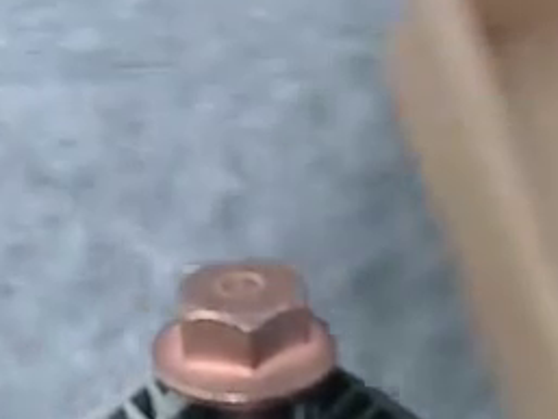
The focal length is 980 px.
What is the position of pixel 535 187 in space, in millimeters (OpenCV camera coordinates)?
(55, -5, 207)

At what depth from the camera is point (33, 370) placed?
0.188m

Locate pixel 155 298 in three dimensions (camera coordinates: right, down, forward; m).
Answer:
(-0.024, 0.018, 0.194)

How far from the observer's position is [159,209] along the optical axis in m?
0.201

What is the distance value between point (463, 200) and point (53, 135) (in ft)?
0.280

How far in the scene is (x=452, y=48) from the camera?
0.170 meters

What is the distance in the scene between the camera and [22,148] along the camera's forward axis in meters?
0.205

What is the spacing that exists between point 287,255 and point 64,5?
0.073m

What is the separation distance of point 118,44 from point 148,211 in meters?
0.039

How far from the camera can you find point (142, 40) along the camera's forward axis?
0.703 feet

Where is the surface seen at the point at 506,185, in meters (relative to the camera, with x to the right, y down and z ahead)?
(0.038, -0.004, 0.162)

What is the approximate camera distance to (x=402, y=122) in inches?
8.27

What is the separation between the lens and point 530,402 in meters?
0.174

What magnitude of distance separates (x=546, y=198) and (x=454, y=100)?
4.7 centimetres

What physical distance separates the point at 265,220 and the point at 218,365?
3.54 inches

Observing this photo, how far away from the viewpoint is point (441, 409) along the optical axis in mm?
189

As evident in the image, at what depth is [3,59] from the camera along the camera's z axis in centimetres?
21.1

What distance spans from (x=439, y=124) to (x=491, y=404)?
0.184 ft
